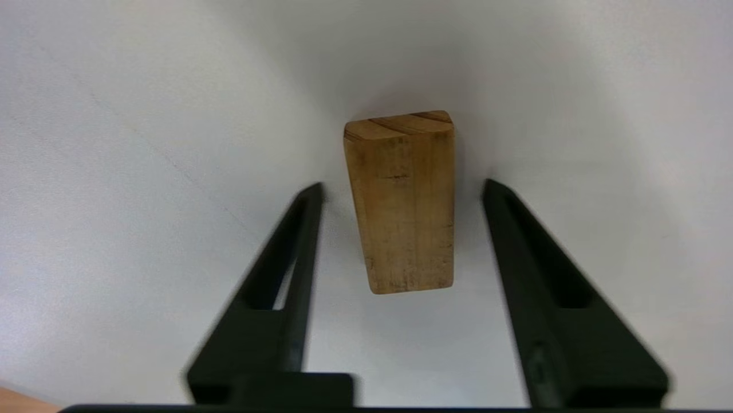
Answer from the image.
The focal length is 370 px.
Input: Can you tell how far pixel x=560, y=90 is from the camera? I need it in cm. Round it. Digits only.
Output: 14
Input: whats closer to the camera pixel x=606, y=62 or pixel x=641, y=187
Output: pixel x=606, y=62
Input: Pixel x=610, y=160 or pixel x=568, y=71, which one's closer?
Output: pixel x=568, y=71
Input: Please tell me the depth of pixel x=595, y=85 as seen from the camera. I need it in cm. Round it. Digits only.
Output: 13
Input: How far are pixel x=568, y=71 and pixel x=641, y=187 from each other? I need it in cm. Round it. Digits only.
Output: 7
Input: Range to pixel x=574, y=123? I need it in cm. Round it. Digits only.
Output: 14
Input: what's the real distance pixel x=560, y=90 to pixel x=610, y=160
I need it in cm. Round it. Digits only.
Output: 4
